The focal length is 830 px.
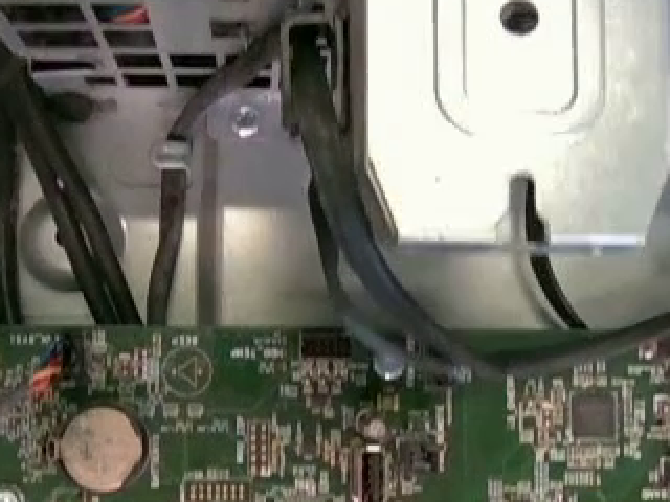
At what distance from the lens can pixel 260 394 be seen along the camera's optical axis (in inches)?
8.04

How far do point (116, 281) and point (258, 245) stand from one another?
0.039 metres

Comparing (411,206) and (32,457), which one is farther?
(32,457)

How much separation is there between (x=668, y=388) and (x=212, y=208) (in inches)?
4.98

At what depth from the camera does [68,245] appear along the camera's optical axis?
0.703 ft

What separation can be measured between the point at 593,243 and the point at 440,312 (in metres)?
0.094

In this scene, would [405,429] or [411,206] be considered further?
[405,429]

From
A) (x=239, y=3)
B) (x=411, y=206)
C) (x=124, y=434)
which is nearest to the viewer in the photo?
(x=411, y=206)

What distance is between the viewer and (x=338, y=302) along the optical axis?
0.504 ft

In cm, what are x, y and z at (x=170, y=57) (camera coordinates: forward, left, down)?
(19.8, 3.9, -4.5)

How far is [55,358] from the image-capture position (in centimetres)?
18.3

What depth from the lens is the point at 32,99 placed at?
0.212 meters

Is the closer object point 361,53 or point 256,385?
point 361,53

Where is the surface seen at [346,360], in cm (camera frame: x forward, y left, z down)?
(20.8, -0.3, 2.8)

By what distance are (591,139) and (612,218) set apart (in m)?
0.013

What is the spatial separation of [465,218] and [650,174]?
30 mm

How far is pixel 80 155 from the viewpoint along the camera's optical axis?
227 millimetres

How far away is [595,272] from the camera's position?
23.1cm

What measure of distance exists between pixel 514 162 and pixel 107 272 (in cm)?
12.1

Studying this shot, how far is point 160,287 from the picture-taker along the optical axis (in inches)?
8.57

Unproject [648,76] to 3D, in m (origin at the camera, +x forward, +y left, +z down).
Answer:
(0.137, -0.049, -0.027)

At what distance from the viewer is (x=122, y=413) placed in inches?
7.70

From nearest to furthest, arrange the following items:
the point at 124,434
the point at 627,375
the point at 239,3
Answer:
the point at 239,3, the point at 124,434, the point at 627,375
